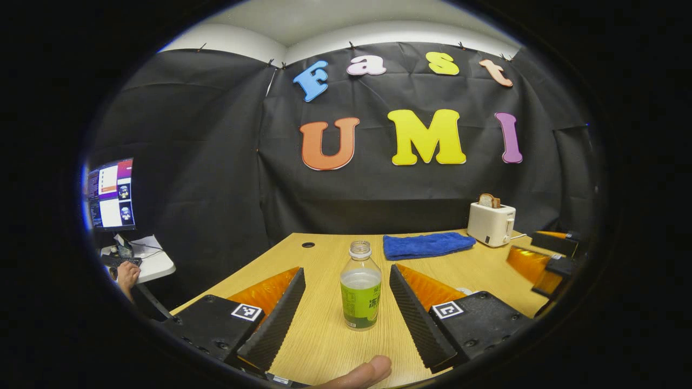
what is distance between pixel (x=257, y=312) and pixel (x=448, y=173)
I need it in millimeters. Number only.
761
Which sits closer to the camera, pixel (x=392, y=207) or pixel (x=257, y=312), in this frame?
pixel (x=257, y=312)
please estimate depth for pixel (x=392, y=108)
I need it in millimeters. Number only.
654
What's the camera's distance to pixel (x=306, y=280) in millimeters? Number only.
379
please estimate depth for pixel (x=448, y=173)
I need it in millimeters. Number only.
626
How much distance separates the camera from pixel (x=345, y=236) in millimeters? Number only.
710
